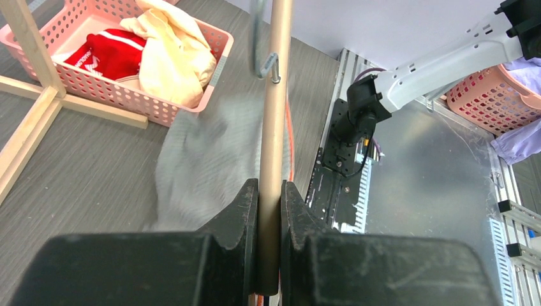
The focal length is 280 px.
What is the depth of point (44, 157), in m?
0.40
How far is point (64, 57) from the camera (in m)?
0.47
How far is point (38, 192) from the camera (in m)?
0.38
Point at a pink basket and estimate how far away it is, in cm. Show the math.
Pixel: (489, 99)
Endpoints: (478, 125), (514, 79)
Size in the image = √((514 − 478)² + (125 − 79)²) = 58 px
Physical size ≈ 16.9 cm
Distance = focal length × physical size / size in the image = 280 × 16.9 / 58 = 81.6 cm
